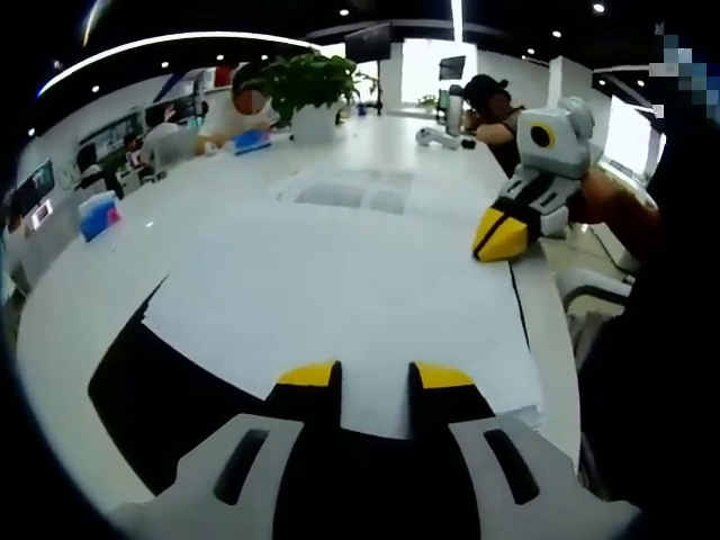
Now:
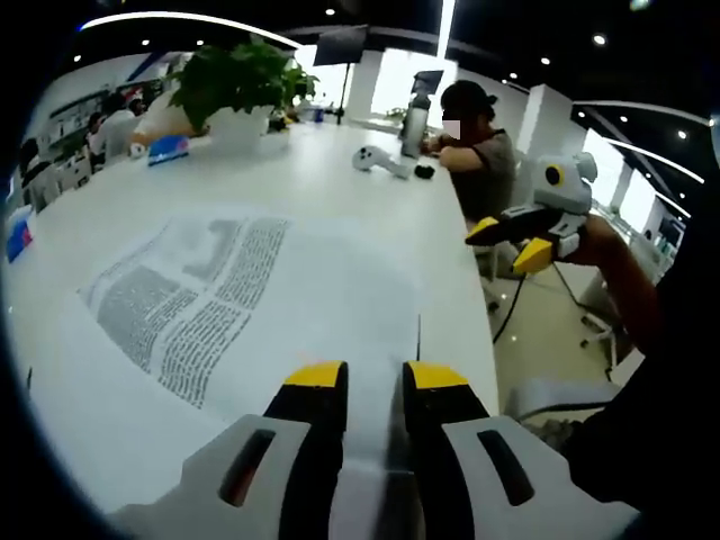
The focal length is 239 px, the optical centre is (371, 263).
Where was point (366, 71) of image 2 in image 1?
[393, 64]
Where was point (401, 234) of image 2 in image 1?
[464, 174]
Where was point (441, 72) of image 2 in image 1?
[463, 58]
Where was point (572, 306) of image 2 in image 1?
[613, 270]
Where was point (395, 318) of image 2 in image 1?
[474, 197]
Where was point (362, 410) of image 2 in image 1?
[471, 219]
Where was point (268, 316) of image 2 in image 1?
[414, 195]
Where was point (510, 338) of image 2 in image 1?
hidden
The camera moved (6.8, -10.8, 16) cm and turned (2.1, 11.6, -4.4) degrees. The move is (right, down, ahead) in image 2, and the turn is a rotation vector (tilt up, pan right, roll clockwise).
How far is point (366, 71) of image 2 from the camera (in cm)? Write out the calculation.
Same point in image 1: (393, 64)
Lens distortion: too large to triangulate
Estimated depth ≈ 379.2 cm
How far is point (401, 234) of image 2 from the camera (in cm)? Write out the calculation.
Same point in image 1: (464, 174)
Lens distortion: too large to triangulate
Estimated depth ≈ 27.8 cm
